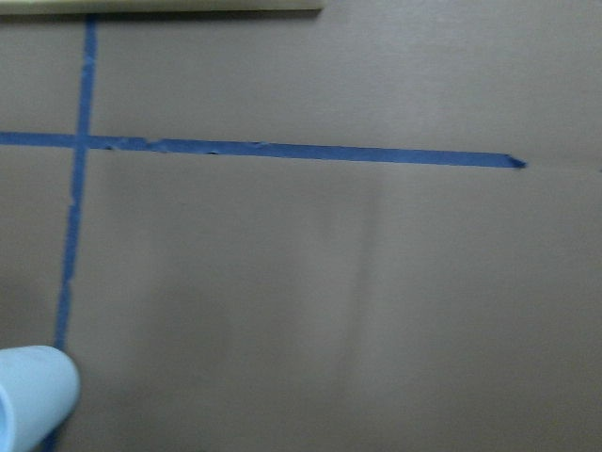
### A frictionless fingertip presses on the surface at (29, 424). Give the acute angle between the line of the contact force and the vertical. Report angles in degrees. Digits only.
82

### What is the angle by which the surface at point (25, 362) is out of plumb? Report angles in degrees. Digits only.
9

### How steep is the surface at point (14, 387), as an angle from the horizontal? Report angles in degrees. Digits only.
81

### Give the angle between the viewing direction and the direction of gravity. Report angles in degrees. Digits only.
3

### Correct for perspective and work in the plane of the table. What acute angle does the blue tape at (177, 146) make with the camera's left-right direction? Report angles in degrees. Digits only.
3

